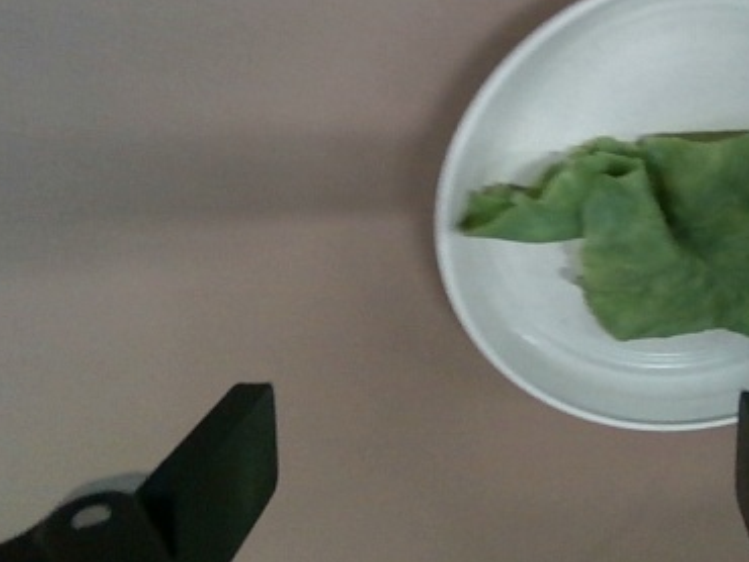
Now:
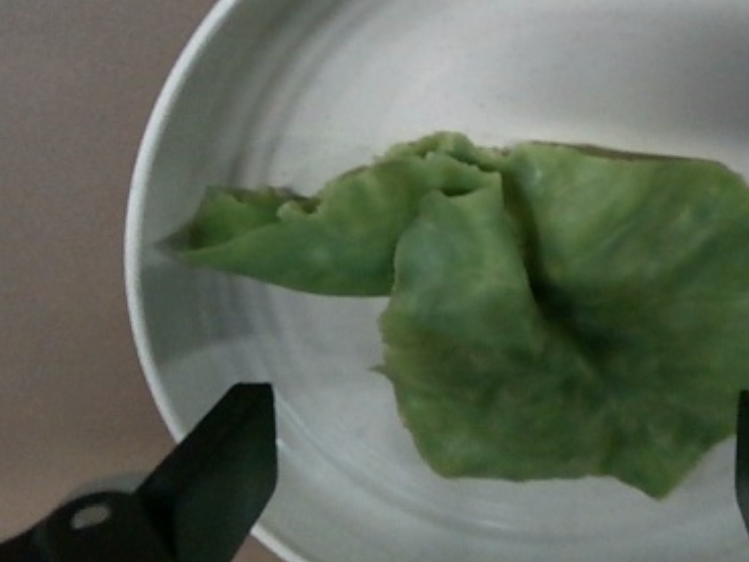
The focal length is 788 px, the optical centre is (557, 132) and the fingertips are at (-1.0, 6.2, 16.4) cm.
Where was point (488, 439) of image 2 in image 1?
[646, 314]
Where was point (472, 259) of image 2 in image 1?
[630, 210]
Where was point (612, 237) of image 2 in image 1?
[710, 185]
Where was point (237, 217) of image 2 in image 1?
[490, 206]
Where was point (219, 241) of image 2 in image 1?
[484, 222]
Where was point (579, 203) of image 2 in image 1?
[689, 169]
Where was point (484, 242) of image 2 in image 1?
[637, 200]
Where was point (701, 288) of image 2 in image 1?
out of view
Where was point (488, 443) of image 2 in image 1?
[646, 317]
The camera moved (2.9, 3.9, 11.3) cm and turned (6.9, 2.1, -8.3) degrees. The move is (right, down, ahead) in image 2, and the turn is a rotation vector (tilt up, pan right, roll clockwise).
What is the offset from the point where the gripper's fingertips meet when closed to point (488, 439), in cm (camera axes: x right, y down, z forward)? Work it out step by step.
Match in image 1: (646, 314)
Lens distortion: small
Corrected for the turn = (646, 314) rotated by (-6.9, -2.1, 8.3) degrees = (585, 426)
Disparity in x = 585 - 488 = 97 px
Pixels from centre = 585 - 557 = 28 px
Depth = (focal length · move right - pixels from centre · move ahead) / disparity = (788 · 2.9 - 28 · 11.3) / 97 = (2285.2 - 316.4) / 97 = 1968.8 / 97 = 20.3 cm
Right of the camera = (x - centre x) · depth / focal length = (488 - 557) · 20.3 / 788 = -1.8 cm
Down from the camera = (y - centre y) · depth / focal length = (439 - 132) · 20.3 / 788 = 7.9 cm
Offset = (right, down, depth) - fingertips = (-1.8, 7.9, 20.3) - (-1.0, 6.2, 16.4) = (-0.8, 1.7, 3.9) cm
Between the fingers? no
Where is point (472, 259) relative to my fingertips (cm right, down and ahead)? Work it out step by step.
Match in image 1: (630, 210)
Lens distortion: small
Corrected for the turn = (630, 210) rotated by (-6.9, -2.1, 8.3) degrees = (583, 315)
Disparity in x = 583 - 472 = 111 px
Pixels from centre = 583 - 557 = 26 px
Depth = (focal length · move right - pixels from centre · move ahead) / disparity = (788 · 2.9 - 26 · 11.3) / 111 = (2285.2 - 293.8) / 111 = 1991.4 / 111 = 17.9 cm
Right of the camera = (x - centre x) · depth / focal length = (472 - 557) · 17.9 / 788 = -1.9 cm
Down from the camera = (y - centre y) · depth / focal length = (259 - 132) · 17.9 / 788 = 2.9 cm
Offset = (right, down, depth) - fingertips = (-1.9, 2.9, 17.9) - (-1.0, 6.2, 16.4) = (-0.9, -3.3, 1.5) cm
Between the fingers? no
